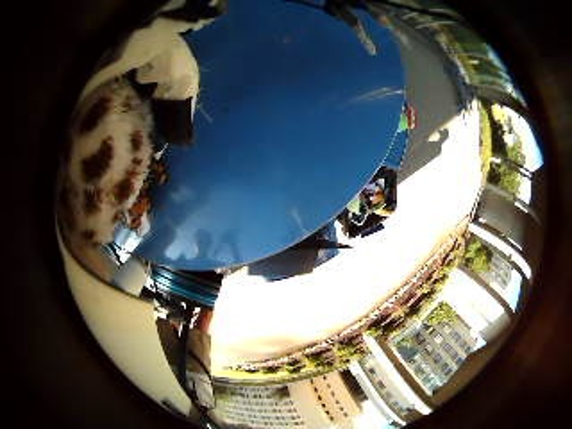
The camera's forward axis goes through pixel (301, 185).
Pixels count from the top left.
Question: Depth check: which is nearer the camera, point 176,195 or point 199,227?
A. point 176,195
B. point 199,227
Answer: A. point 176,195

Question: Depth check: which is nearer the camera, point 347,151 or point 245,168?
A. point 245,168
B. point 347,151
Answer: A. point 245,168

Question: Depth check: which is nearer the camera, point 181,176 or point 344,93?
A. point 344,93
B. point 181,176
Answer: B. point 181,176

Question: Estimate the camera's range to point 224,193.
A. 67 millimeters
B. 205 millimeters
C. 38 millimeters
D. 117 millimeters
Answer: B. 205 millimeters

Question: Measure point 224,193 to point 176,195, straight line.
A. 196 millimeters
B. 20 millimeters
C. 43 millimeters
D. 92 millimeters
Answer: D. 92 millimeters

